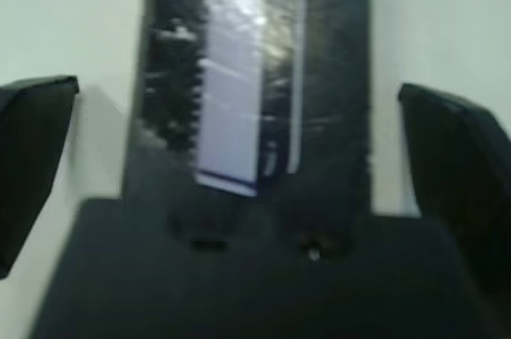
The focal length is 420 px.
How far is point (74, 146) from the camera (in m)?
0.116
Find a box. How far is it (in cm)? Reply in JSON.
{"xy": [249, 120], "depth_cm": 8.6}
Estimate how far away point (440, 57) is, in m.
0.120
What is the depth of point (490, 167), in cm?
7.3
